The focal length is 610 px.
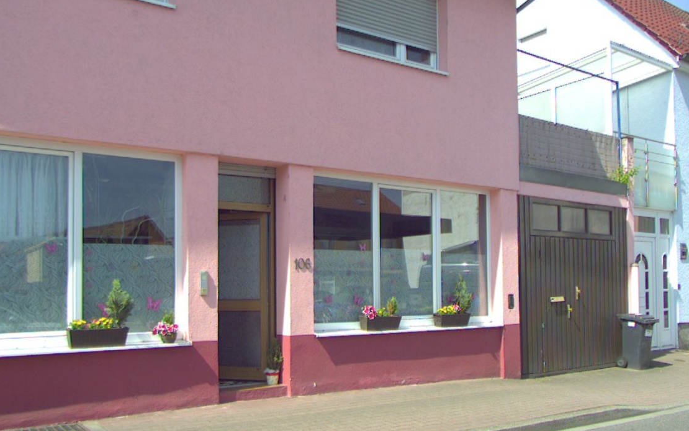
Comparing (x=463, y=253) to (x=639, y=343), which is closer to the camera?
(x=463, y=253)

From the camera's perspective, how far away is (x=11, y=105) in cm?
557

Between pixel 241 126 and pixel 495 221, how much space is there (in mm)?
4585

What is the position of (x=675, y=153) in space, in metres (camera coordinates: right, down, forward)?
(7.14, -1.26, 14.12)

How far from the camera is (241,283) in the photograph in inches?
303

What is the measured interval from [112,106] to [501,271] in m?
6.20

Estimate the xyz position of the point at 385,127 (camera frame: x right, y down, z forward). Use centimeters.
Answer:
(53, -112, 837)

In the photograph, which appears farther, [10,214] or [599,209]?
[599,209]

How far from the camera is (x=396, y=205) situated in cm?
1154

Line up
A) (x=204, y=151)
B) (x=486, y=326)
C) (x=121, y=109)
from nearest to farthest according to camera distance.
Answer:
(x=121, y=109) → (x=204, y=151) → (x=486, y=326)

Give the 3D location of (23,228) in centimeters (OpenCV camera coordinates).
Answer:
(-320, 12, 584)

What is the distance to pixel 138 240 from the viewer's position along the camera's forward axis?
25.6ft

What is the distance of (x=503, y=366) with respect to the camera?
945cm

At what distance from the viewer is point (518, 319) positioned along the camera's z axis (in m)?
9.70

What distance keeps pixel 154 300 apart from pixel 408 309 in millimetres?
3764

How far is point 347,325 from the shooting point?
26.1ft

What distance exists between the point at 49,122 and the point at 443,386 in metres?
5.68

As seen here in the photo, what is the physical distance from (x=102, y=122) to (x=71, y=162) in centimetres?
52

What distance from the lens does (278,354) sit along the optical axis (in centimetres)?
738

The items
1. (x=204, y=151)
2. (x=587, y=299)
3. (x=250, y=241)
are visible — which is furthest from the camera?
(x=587, y=299)

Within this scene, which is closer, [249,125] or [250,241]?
[249,125]

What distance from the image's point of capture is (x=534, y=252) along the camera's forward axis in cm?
1013

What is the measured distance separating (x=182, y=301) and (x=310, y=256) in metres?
1.66
